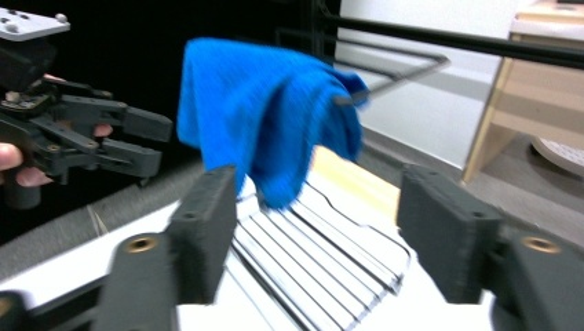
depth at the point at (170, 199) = 144 cm
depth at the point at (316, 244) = 41 cm
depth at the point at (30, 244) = 123 cm
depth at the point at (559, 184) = 133 cm
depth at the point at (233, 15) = 127 cm
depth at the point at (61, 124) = 24 cm
